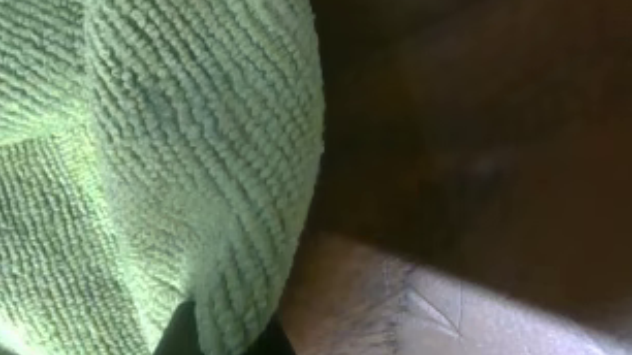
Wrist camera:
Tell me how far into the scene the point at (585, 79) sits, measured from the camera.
It's roughly 0.082 meters from the lens.

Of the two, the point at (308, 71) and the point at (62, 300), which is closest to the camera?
It looks like the point at (308, 71) is nearer.

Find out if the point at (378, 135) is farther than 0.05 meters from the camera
yep

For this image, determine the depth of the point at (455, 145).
Roughly 0.093 meters from the viewpoint.

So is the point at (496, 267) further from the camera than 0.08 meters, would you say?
yep

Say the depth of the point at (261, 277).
I'd say 0.090 meters.

